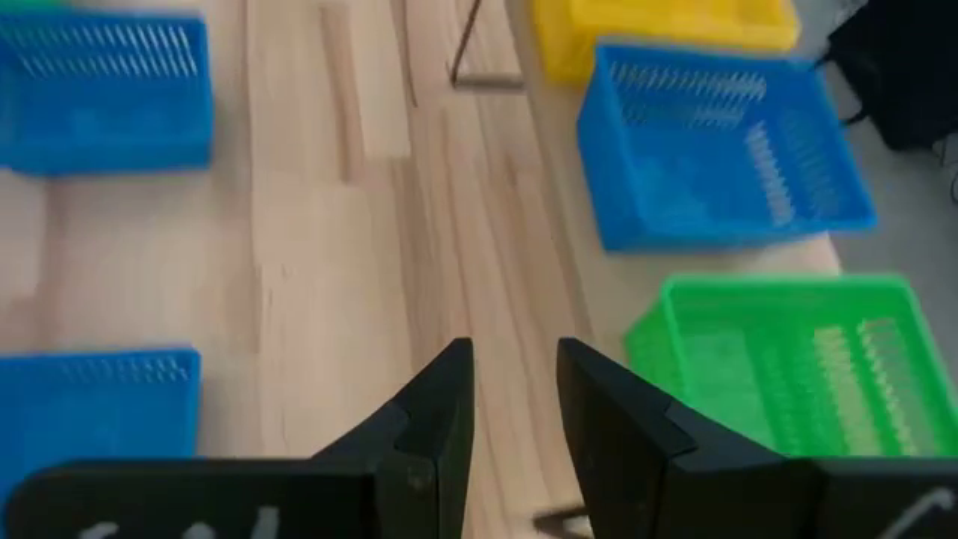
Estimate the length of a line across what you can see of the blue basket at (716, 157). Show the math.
True size: about 14.7 cm
Edges: (580, 147), (845, 142)
Size in pixels = sqrt((845 - 580)^2 + (147 - 142)^2) = 265 px
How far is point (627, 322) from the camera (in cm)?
26.8
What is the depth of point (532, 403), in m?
0.391
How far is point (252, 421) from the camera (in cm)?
33.5
